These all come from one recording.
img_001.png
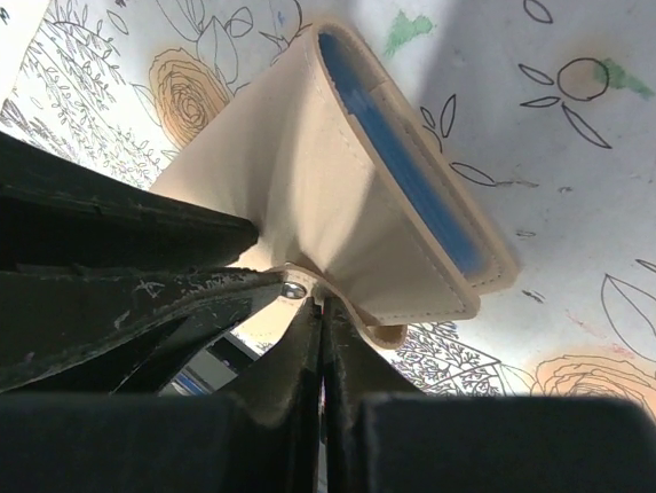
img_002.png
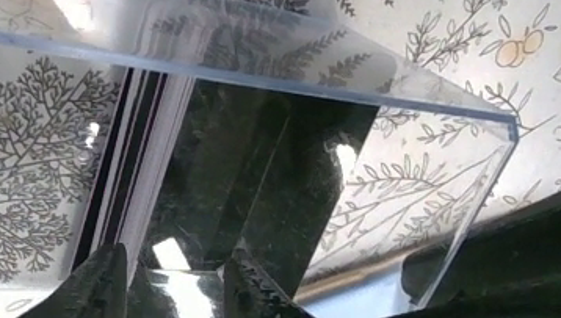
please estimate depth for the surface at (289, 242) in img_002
~18.7 centimeters
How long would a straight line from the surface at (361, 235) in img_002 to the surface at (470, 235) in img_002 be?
~8.4 centimeters
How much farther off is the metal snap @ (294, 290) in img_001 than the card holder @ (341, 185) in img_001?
~3.1 centimeters
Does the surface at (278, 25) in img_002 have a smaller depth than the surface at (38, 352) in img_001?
no
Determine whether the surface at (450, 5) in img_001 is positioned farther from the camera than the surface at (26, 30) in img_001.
no
